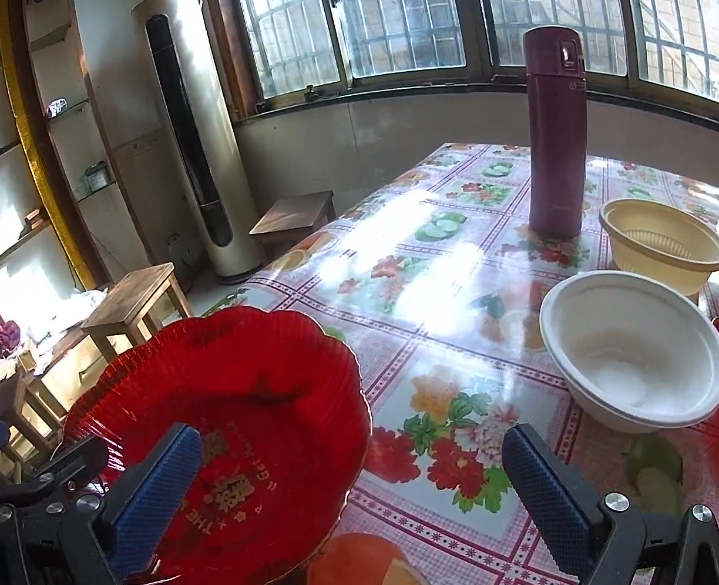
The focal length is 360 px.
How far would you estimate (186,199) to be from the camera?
1788 millimetres

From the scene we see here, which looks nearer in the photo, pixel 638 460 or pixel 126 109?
pixel 638 460

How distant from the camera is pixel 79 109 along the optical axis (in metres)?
1.24

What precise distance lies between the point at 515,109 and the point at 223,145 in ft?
4.51

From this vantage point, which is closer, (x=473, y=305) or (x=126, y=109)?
(x=473, y=305)

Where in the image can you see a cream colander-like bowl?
(663, 244)

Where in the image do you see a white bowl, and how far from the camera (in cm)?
(634, 351), 19.8 cm

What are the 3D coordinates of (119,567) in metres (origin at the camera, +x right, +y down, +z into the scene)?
(-0.053, 0.059, 0.049)

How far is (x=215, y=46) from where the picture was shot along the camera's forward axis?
157.0 centimetres

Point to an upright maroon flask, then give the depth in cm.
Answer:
(555, 133), 29.3 cm

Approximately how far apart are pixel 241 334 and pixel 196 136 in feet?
5.62

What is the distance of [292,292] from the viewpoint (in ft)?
1.07

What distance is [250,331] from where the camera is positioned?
239 mm

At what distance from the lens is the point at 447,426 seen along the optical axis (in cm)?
19.1

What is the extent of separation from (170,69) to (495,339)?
187.2 centimetres

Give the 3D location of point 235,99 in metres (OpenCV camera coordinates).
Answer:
(-0.694, -1.113, 1.771)

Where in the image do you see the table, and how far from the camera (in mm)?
[458, 292], 297 mm

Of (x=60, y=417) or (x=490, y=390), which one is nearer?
(x=490, y=390)

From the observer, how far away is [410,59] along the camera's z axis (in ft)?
4.58

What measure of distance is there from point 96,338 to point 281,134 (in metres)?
1.33

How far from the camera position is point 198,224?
1.84m
